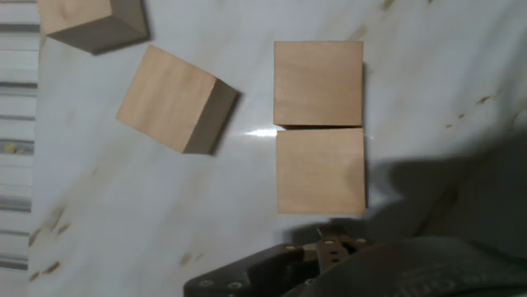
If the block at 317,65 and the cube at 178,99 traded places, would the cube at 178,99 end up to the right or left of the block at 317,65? right
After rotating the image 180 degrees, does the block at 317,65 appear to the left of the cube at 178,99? yes
